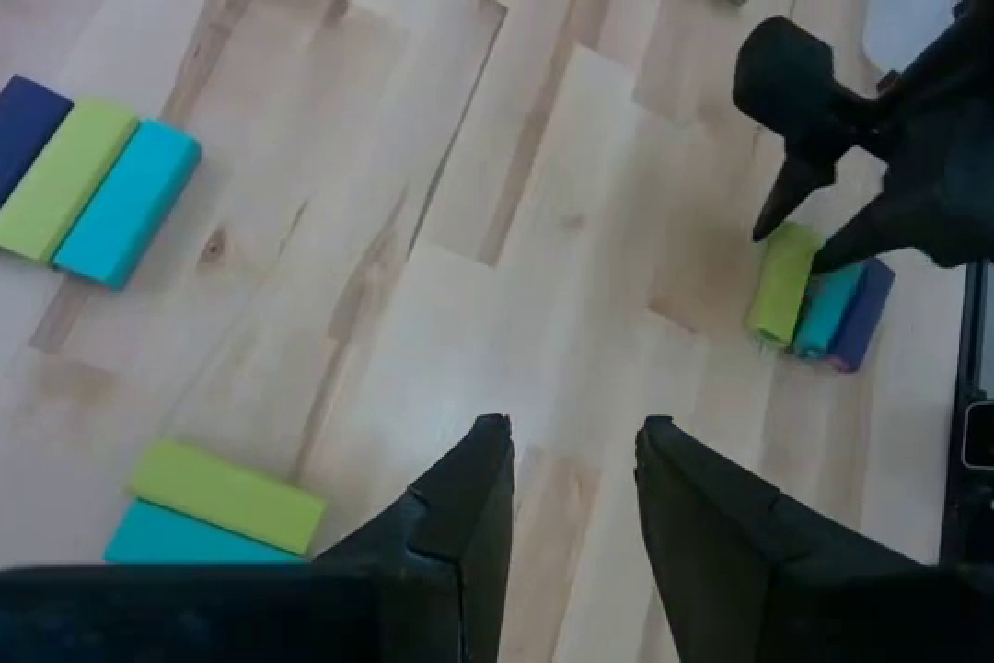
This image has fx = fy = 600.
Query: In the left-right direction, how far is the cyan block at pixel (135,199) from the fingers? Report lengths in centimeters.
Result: 17.8 to the left
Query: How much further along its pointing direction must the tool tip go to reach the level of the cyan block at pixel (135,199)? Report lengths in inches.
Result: 6.4
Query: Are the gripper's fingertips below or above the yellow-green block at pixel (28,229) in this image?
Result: below
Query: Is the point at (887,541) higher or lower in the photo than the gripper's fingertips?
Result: lower
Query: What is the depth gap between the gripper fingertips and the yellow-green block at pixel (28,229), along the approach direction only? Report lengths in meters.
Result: 0.144
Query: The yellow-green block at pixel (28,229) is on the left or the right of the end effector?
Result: left
